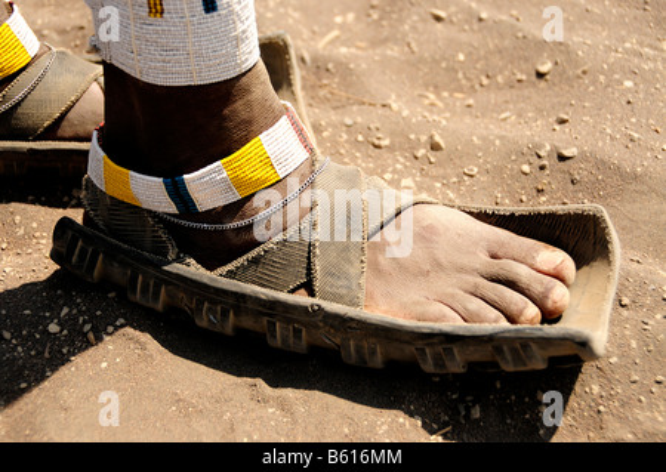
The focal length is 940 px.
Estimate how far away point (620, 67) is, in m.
0.671
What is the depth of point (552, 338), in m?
0.460
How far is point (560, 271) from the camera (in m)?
0.508
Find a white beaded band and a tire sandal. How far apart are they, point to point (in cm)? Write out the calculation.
White beaded band: pixel (209, 178), depth ≈ 49.0 cm
Tire sandal: pixel (344, 278), depth ≈ 50.7 cm
Offset in the image plane ≈ 8.9 cm
Depth offset = 50.7 - 49.0 = 1.7 cm
Distance = sqrt(offset in the image plane^2 + depth offset^2) = sqrt(8.9^2 + 1.7^2) = 9.1 cm
